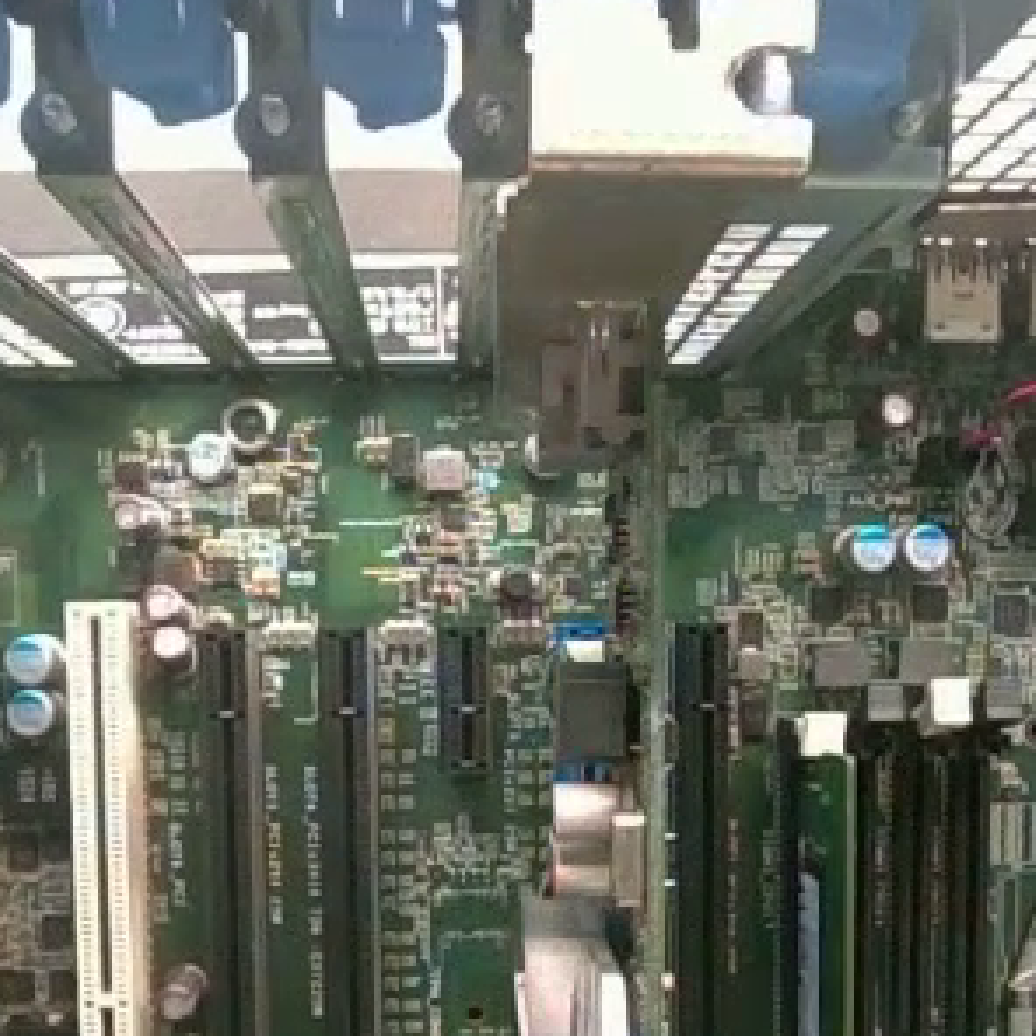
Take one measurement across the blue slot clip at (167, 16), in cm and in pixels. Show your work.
Actual span ≈ 1.2 cm
Edges: (88, 26), (224, 9)
Span in the image = √((224 - 88)² + (26 - 9)²) = 137 px
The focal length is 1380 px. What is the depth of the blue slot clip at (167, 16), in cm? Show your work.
Distance = focal length · actual span / span in the image = 1380 · 1.2 / 137 = 12.1 cm
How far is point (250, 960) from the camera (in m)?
0.242
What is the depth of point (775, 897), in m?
0.246
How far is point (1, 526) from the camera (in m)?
0.238
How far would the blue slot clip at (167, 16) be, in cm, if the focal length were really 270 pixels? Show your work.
Distance = focal length · actual span / span in the image = 270 · 1.2 / 137 = 2.4 cm
